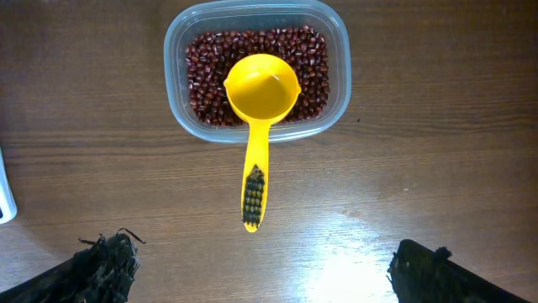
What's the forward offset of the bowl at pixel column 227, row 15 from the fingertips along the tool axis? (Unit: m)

0.190 meters

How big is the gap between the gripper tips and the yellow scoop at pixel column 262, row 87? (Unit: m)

0.180 meters

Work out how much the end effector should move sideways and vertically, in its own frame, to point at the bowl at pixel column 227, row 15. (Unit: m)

Left by 0.035 meters, up by 0.080 meters

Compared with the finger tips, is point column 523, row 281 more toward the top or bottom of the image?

Bottom

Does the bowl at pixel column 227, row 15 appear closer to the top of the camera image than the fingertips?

Yes

